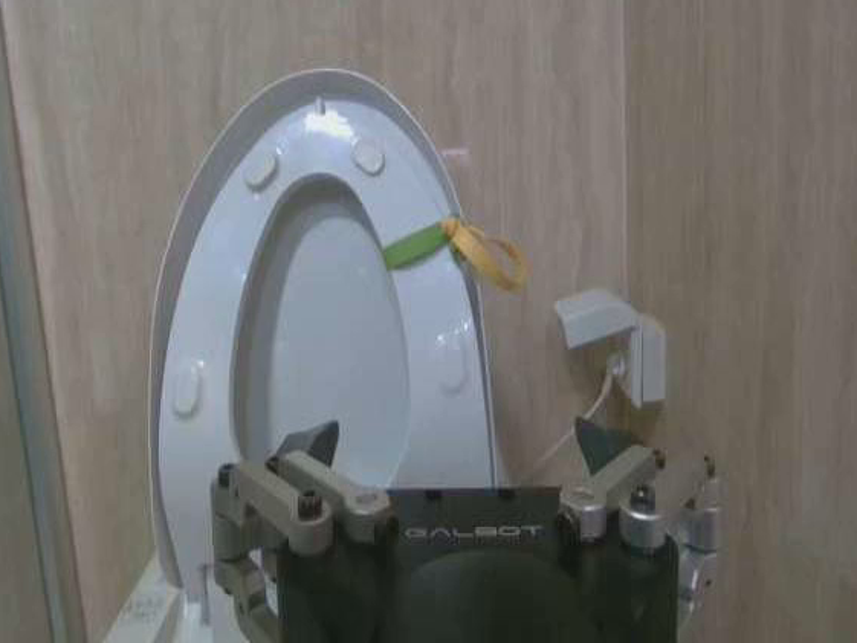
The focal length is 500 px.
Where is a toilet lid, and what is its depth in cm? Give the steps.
Pixel: (287, 330)
Endpoints: (152, 342), (479, 317)
Span in pixels = sqrt((479 - 152)**2 + (342 - 317)**2) = 328 px
Actual span ~ 37.2 cm
Distance = focal length * actual span / span in pixels = 500 * 37.2 / 328 = 56.7 cm
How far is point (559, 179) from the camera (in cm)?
89.4
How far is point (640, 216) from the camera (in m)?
0.840
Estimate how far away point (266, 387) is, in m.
0.613
